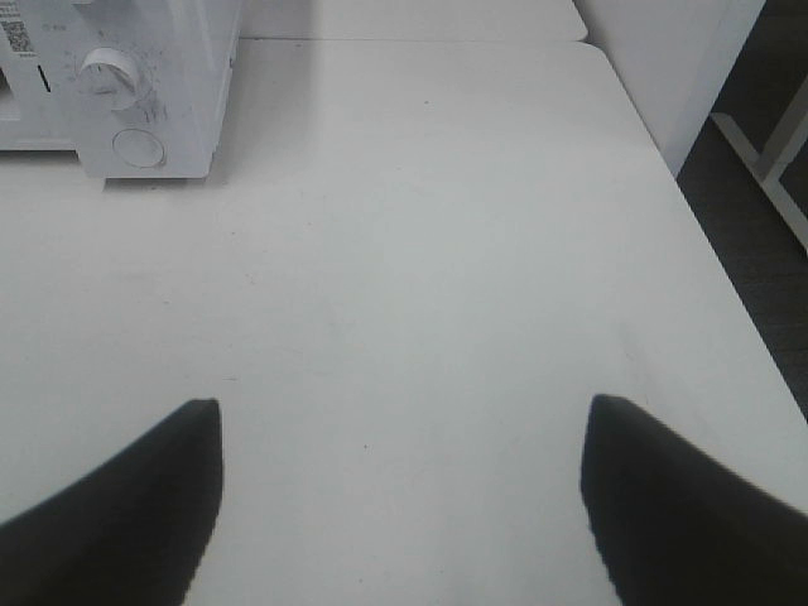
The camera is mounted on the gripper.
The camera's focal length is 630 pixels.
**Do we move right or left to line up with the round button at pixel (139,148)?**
left

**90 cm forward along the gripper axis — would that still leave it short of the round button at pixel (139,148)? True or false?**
False.

